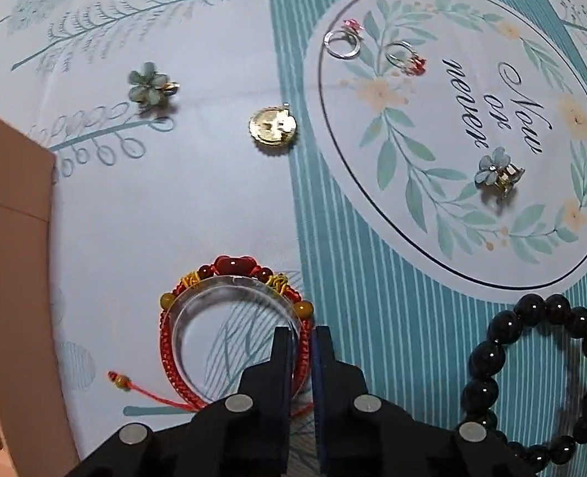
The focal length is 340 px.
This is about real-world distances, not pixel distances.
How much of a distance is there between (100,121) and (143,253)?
0.074 m

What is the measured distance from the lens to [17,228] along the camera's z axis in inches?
4.32

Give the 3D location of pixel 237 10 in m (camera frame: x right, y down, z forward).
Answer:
(-0.031, -0.125, 0.153)

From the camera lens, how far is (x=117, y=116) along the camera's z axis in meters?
0.143

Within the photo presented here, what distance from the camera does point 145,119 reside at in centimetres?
14.2

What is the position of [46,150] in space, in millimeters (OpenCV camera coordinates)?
(-122, -45, 131)

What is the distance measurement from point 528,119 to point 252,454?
198 mm

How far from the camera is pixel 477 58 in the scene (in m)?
0.151

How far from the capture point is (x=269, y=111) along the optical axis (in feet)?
0.454

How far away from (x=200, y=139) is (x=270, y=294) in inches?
2.88

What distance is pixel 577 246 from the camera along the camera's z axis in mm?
136

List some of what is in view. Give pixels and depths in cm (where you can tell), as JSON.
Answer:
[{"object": "peach box", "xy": [16, 265], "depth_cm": 10.7}, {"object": "red stone", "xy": [407, 58], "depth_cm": 14.9}, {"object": "pink stone", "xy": [342, 42], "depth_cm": 15.0}, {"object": "red braided bracelet", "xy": [209, 298]}]

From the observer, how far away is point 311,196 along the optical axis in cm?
13.7

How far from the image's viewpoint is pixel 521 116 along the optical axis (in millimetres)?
146

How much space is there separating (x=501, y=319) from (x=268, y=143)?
0.402 feet
